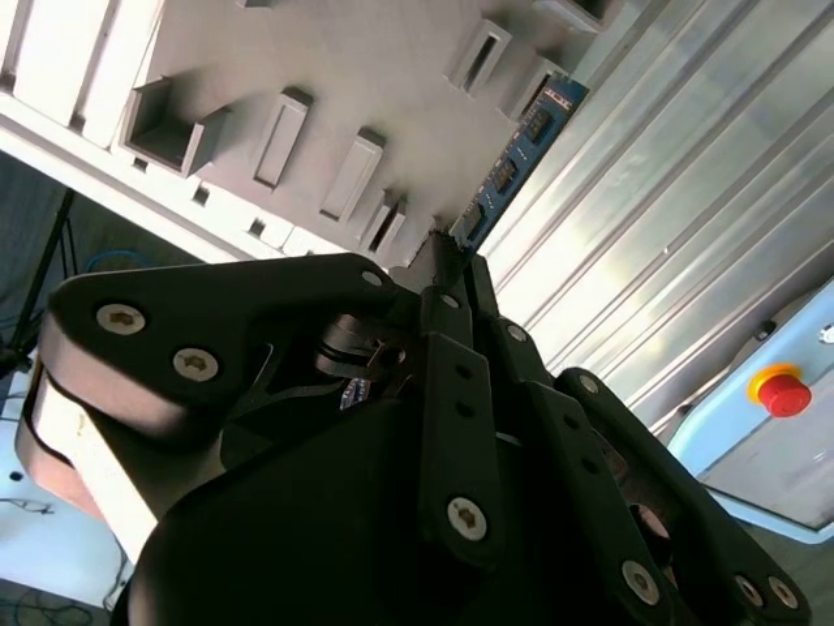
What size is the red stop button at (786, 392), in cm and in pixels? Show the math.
True size ≈ 2.7 cm
Opposite edges: (767, 408), (800, 382)
Apparent size = √((800 - 767)² + (408 - 382)²) = 42 px
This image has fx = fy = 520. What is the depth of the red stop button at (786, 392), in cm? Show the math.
Depth = focal length · true size / apparent size = 520 · 2.7 / 42 = 33.4 cm
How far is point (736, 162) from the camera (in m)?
0.317
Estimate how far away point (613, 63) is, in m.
0.288
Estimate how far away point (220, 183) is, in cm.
32.0
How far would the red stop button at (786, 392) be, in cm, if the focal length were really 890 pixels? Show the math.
Depth = focal length · true size / apparent size = 890 · 2.7 / 42 = 57.2 cm
